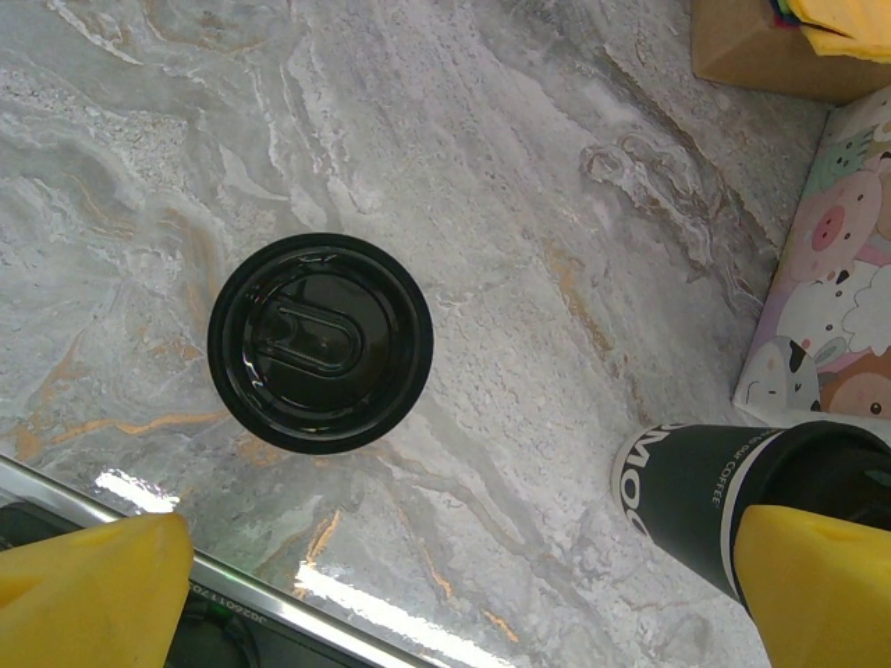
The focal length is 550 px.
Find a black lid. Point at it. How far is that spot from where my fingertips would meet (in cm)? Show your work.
Where the fingertips would meet: pixel (459, 540), depth ≈ 9.3 cm
Black lid: pixel (320, 333), depth ≈ 23.7 cm
Forward = object depth − fingertip depth = 23.7 − 9.3 = 14.4 cm
Right of the fingertips ≈ -5.8 cm
Down from the fingertips ≈ -3.6 cm
Straight-line distance = √(forward² + right² + down²) = √(14.4² + (-5.8)² + (-3.6)²) = 15.9 cm
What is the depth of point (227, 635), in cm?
23.0
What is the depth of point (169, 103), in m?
0.247
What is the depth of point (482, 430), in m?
0.285
